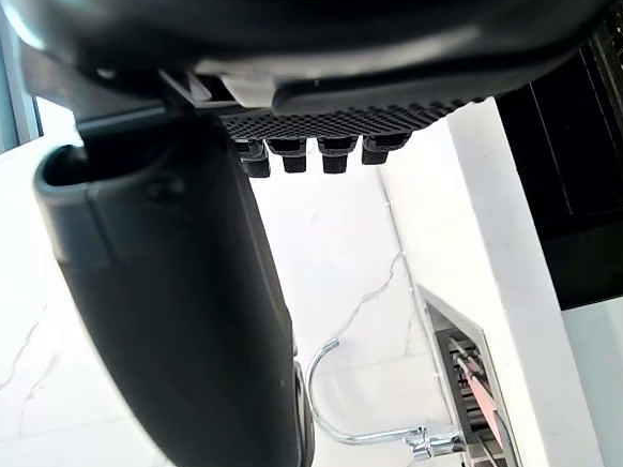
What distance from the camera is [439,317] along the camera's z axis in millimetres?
628

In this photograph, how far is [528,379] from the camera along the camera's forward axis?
25.5cm

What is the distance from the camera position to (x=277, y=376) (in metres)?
0.07

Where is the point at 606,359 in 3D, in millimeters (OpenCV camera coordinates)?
(251, 107, 273)

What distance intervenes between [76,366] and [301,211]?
0.76 metres

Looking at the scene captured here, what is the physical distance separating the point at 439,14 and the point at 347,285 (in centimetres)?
79.8

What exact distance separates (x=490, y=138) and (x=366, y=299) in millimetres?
598

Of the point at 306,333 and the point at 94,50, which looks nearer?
the point at 94,50

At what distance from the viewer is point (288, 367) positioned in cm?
7.2

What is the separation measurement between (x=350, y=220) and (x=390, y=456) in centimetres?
58.1

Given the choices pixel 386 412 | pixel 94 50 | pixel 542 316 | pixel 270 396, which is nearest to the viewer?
pixel 94 50

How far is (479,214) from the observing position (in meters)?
0.27

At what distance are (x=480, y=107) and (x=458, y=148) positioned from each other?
3.7 cm

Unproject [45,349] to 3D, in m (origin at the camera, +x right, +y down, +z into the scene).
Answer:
(-0.757, 0.331, 0.916)

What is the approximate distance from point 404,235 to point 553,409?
0.49m

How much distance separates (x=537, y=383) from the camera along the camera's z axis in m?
0.25

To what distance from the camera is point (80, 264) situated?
0.05 meters

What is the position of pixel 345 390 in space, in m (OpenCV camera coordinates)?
(0.084, 0.390, 0.809)

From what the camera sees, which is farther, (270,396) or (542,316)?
(542,316)

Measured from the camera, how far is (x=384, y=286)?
2.638ft

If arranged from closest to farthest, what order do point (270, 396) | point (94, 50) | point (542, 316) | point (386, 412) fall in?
point (94, 50) < point (270, 396) < point (542, 316) < point (386, 412)

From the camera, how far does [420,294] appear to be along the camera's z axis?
694 millimetres

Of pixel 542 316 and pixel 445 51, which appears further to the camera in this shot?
pixel 542 316
